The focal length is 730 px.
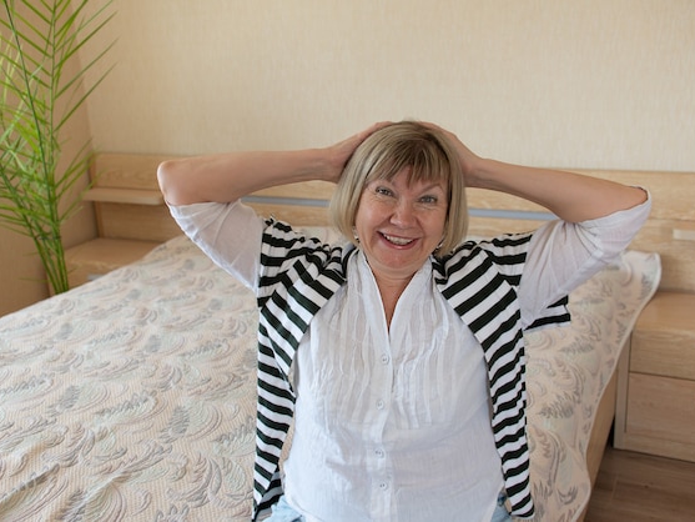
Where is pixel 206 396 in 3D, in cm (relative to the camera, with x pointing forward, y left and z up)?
(183, 35, -34)

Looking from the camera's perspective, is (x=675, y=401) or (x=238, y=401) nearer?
(x=238, y=401)

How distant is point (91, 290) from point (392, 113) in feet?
4.32

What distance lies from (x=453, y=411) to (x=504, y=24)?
6.07ft

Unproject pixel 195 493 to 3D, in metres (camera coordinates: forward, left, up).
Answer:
(1.44, 0.30, -0.46)

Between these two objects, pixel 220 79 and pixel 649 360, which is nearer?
pixel 649 360

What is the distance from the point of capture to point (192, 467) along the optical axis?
152 centimetres

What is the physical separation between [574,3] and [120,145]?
6.80ft

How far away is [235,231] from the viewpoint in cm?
126

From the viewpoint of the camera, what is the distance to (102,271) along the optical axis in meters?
3.17

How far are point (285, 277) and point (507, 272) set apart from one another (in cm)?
38

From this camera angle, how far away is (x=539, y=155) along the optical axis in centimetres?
270

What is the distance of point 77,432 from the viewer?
5.43 feet

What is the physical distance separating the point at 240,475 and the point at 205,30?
2159mm

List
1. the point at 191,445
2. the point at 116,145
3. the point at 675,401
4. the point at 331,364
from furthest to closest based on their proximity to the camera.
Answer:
1. the point at 116,145
2. the point at 675,401
3. the point at 191,445
4. the point at 331,364

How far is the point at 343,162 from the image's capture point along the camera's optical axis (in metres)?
1.26

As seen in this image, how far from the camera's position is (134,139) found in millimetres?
3375

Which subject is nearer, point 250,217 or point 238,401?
point 250,217

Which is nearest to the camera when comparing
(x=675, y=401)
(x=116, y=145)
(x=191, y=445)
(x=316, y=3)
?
(x=191, y=445)

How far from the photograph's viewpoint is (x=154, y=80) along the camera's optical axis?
3243mm

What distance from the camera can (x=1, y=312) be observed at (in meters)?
3.14

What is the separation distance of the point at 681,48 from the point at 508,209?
31.0 inches

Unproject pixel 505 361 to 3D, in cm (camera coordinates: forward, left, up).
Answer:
(121, -26, -16)
